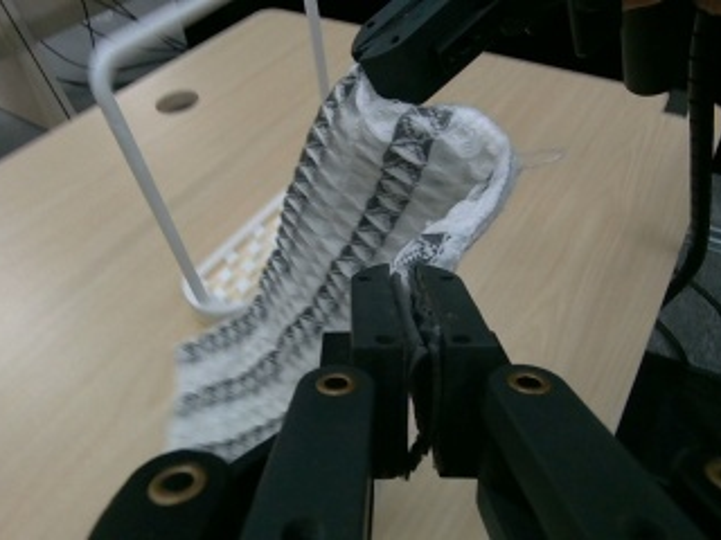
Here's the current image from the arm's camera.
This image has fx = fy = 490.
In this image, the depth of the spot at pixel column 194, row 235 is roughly 0.405 m.
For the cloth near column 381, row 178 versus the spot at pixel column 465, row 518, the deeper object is the spot at pixel column 465, row 518.
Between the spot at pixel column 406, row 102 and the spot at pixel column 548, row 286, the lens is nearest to the spot at pixel column 406, row 102.
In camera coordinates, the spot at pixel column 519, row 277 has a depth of 0.350 m.
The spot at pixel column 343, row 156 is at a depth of 0.172 m.
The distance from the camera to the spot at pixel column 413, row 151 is 0.154 m.
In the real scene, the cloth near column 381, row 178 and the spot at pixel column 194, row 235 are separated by 0.279 m, point to point.
